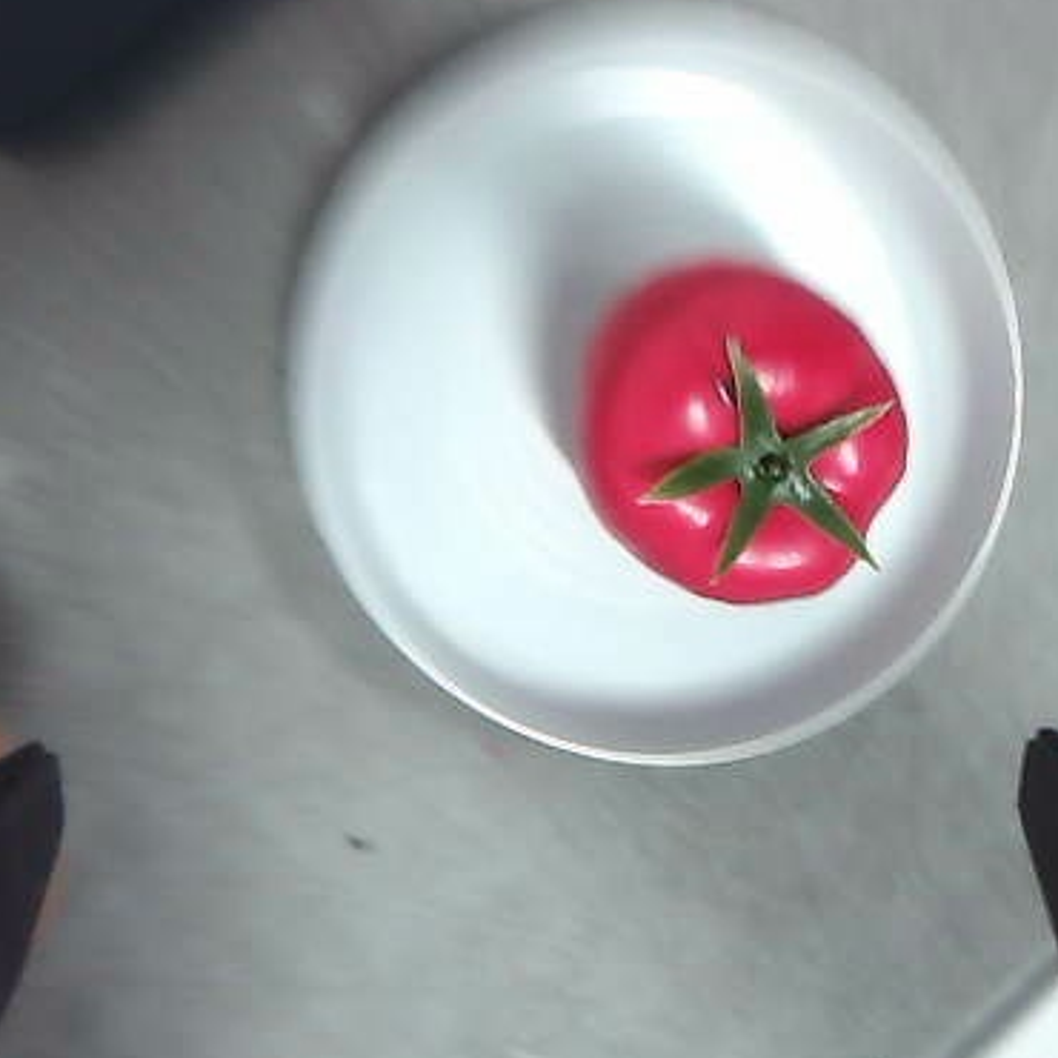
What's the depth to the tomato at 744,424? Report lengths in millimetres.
From the viewpoint of this photo, the tomato at 744,424 is 281 millimetres away.
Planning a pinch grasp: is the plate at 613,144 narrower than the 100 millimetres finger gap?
No
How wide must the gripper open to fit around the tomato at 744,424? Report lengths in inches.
The physical width of the tomato at 744,424 comes out to 2.8 inches.
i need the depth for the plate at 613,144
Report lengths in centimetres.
From the viewpoint of this photo, the plate at 613,144 is 33.6 centimetres away.
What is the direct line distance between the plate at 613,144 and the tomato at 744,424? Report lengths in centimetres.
The estimated distance from the tomato at 744,424 to the plate at 613,144 is 9.6 centimetres.
